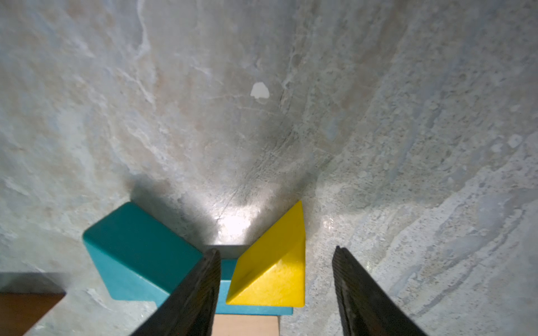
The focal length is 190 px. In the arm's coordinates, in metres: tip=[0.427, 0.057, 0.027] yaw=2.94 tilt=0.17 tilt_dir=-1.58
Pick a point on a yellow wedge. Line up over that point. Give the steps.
Yellow wedge: pixel (270, 267)
Spot straight below the gripper: (274, 273)
Error right in the picture ≈ -0.001 m
Error up in the picture ≈ 0.010 m
Picture right, in the arm's axes = (cos(yaw), sin(yaw)) = (cos(2.94), sin(2.94)) = (-0.980, 0.200)
Picture up, in the arm's axes = (-sin(yaw), cos(yaw)) = (-0.200, -0.980)
Move = error right × picture right + error up × picture up = -0.001 × (-0.980, 0.200) + 0.010 × (-0.200, -0.980) = (-0.001, -0.010) m
Target = tip + move = (0.427, 0.057) + (-0.001, -0.010) = (0.426, 0.047) m
Distance to move = √((-0.001)² + (-0.010)²) = 0.010 m
Lined up before moving (within 0.02 m)? 0.010 < 0.02, so yes
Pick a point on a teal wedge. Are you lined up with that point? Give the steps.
Teal wedge: pixel (136, 250)
Spot straight below the gripper: (274, 273)
Error right in the picture ≈ -0.069 m
Error up in the picture ≈ 0.011 m
Picture right, in the arm's axes = (cos(yaw), sin(yaw)) = (cos(2.94), sin(2.94)) = (-0.980, 0.200)
Picture up, in the arm's axes = (-sin(yaw), cos(yaw)) = (-0.200, -0.980)
Move = error right × picture right + error up × picture up = -0.069 × (-0.980, 0.200) + 0.011 × (-0.200, -0.980) = (0.065, -0.025) m
Target = tip + move = (0.427, 0.057) + (0.065, -0.025) = (0.492, 0.032) m
Distance to move = √(0.065² + (-0.025)²) = 0.070 m
Lined up (within 0.02 m)? 0.070 ≥ 0.02, so no
